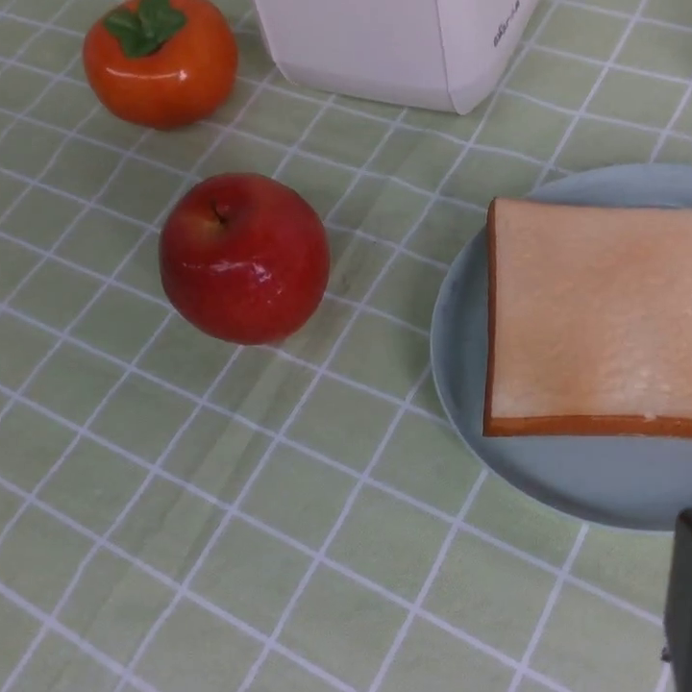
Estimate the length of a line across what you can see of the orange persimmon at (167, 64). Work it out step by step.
Real size ≈ 8.7 cm
Opposite edges: (84, 64), (236, 64)
Size in pixels = 236 - 84 = 152 px
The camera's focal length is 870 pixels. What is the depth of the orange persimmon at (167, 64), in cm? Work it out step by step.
Depth = focal length · real size / size in pixels = 870 · 8.7 / 152 = 49.8 cm
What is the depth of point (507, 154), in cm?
47.8
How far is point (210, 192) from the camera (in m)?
0.405
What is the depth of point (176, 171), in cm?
52.3
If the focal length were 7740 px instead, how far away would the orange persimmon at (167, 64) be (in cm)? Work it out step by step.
Depth = focal length · real size / size in pixels = 7740 · 8.7 / 152 = 443.0 cm
